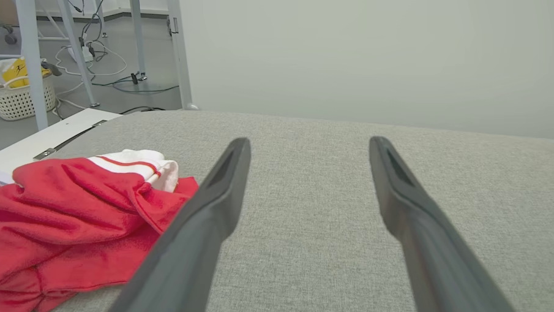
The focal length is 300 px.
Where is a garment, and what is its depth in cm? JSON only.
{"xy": [49, 236], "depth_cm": 19.2}
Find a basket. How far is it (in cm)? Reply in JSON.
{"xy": [8, 98], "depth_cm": 110.2}
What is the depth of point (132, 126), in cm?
44.2
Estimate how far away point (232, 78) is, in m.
0.718
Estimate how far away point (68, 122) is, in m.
0.811
